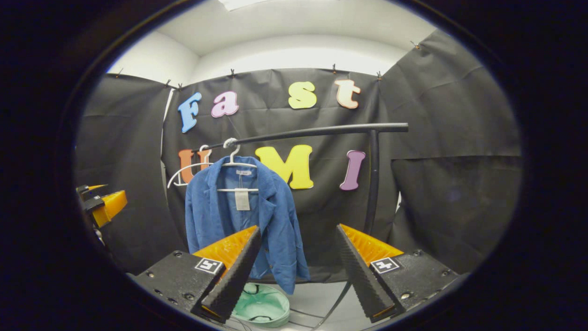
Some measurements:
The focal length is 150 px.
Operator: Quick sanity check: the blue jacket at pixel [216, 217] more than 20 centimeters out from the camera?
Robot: Yes
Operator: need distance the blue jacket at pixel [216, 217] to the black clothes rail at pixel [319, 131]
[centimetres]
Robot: Around 44.7 centimeters
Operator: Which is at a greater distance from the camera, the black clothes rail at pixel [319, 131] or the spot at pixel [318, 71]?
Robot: The spot at pixel [318, 71]
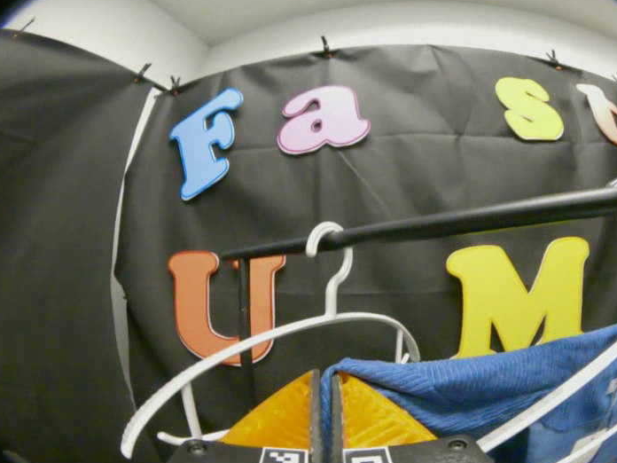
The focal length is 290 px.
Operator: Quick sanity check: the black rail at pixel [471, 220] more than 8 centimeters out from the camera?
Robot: Yes
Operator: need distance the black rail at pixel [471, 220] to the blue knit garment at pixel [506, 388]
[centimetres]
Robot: Around 11.6 centimeters
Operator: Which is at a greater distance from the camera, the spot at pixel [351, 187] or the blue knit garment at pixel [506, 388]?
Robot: The spot at pixel [351, 187]
